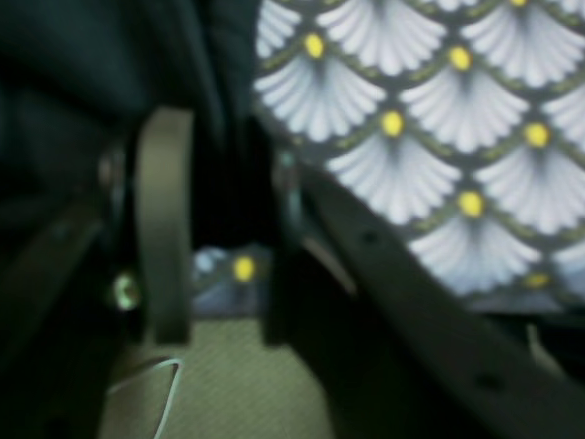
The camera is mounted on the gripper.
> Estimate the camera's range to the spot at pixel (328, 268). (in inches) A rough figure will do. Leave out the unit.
3
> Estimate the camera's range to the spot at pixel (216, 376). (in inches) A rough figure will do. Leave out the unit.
30
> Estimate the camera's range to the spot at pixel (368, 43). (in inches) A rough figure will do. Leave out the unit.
6
